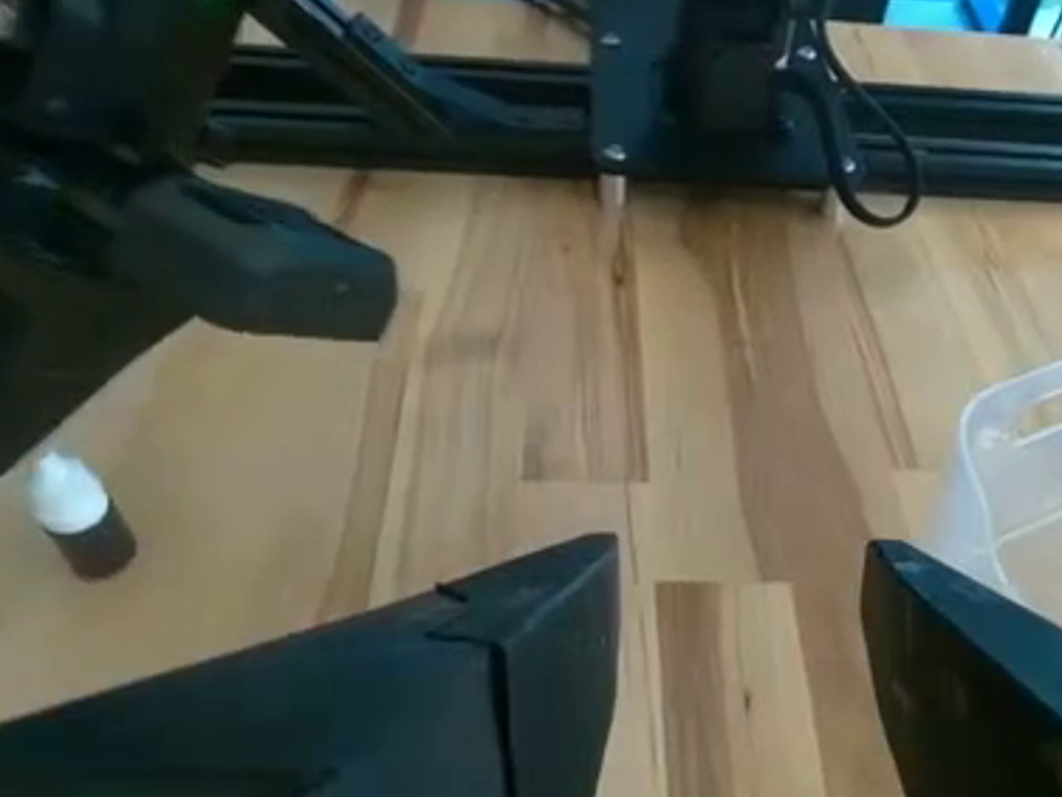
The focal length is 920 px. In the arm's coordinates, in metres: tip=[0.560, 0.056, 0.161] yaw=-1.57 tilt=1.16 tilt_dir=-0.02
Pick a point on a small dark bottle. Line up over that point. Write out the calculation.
Small dark bottle: pixel (80, 518)
Spot straight below the gripper: below the picture
Offset right in the picture ≈ -0.171 m
Offset up in the picture ≈ 0.099 m
Picture right, in the arm's axes = (cos(yaw), sin(yaw)) = (cos(-1.57), sin(-1.57)) = (0.001, -1.000)
Picture up, in the arm's axes = (-sin(yaw), cos(yaw)) = (1.000, 0.001)
Move = offset right × picture right + offset up × picture up = -0.171 × (0.001, -1.000) + 0.099 × (1.000, 0.001) = (0.099, 0.171) m
Goal = tip + move = (0.560, 0.056) + (0.099, 0.171) = (0.659, 0.227) m
Distance to move = √(0.099² + 0.171²) = 0.198 m
Already lined up (within 0.02 m)? 0.198 ≥ 0.02, so no
